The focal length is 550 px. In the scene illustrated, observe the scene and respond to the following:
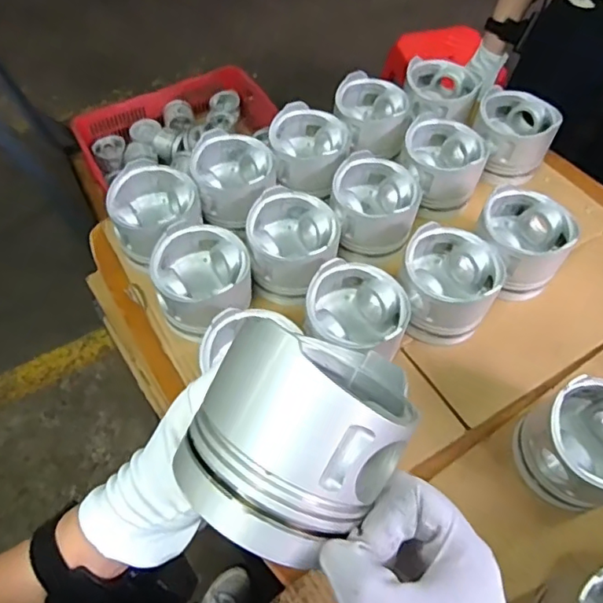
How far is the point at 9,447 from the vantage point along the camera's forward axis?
1474 millimetres

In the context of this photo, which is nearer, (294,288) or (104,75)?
(294,288)

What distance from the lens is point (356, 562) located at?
0.778ft

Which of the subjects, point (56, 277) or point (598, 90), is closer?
point (598, 90)

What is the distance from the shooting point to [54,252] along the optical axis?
5.857ft

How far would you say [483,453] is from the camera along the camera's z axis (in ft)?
1.810

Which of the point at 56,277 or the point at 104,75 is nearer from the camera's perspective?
the point at 56,277

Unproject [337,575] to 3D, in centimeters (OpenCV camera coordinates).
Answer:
(1.6, 12.0, 24.2)

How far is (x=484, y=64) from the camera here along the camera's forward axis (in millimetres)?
1025

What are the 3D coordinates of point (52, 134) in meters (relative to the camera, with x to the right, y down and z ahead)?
(-0.790, -0.528, 1.704)

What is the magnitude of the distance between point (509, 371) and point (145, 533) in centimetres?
43.6

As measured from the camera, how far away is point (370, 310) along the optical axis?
59.0cm

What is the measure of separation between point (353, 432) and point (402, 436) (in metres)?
0.026

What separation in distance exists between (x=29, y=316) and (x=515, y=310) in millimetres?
1554

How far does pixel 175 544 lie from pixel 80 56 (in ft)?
7.904

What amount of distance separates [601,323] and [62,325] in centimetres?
160.0

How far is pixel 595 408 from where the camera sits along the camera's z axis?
0.536 meters

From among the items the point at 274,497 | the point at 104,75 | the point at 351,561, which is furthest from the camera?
the point at 104,75

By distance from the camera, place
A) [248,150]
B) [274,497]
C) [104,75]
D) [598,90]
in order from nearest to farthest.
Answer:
[274,497] → [248,150] → [598,90] → [104,75]

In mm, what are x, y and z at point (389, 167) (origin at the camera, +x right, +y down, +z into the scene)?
(105, -161, 664)

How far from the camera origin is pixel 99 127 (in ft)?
5.616

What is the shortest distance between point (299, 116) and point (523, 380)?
0.427 metres

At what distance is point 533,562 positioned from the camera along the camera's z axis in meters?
0.505
